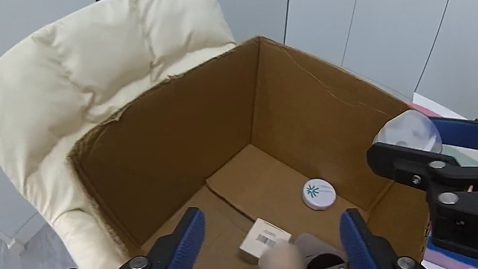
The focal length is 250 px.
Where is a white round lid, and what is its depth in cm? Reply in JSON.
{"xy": [318, 194], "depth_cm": 40.4}
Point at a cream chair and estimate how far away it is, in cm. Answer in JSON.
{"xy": [87, 83], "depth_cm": 31.6}
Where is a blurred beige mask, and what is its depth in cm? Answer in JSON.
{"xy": [278, 267], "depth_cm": 26.4}
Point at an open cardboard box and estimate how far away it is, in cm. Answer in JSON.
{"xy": [174, 133], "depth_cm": 28.6}
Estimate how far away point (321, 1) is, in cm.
125.6
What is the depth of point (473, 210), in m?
0.060
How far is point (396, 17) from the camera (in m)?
1.057
